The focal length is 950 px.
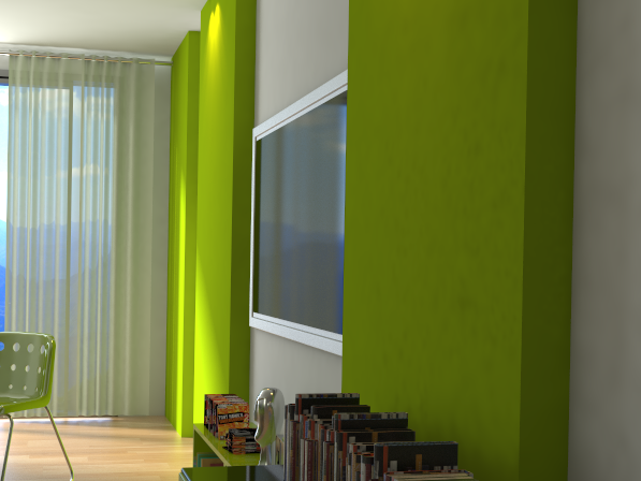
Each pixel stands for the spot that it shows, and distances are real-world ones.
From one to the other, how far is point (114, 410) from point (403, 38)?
491 centimetres

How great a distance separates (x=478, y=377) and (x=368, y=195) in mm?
823

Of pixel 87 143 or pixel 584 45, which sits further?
pixel 87 143

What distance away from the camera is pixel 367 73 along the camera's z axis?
270cm

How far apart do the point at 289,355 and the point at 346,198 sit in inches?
47.0

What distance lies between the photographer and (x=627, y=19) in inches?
66.6

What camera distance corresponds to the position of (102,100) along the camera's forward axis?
22.2ft

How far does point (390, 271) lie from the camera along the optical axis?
2.48 meters

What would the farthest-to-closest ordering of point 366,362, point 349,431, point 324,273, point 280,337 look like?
point 280,337 → point 324,273 → point 366,362 → point 349,431

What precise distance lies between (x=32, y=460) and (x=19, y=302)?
5.20 feet

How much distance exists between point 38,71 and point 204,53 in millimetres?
1736

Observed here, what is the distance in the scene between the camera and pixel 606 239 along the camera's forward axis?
1.73 metres

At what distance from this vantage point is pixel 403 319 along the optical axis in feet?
7.82

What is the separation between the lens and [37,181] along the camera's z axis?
663 centimetres

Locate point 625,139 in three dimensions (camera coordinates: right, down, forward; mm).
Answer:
(525, -174, 1683)

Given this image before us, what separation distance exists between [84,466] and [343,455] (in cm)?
355

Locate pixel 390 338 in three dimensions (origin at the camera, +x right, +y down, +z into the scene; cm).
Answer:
(18, 25, 247)

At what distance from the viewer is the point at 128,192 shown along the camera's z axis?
6.80 metres

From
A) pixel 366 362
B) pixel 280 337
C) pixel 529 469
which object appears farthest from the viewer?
pixel 280 337

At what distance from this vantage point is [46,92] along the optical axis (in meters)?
6.63

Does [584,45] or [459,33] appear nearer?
[584,45]

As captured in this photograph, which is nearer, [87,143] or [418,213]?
[418,213]

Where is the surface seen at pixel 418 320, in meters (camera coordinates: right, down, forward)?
(0.23, 0.19, 2.29)
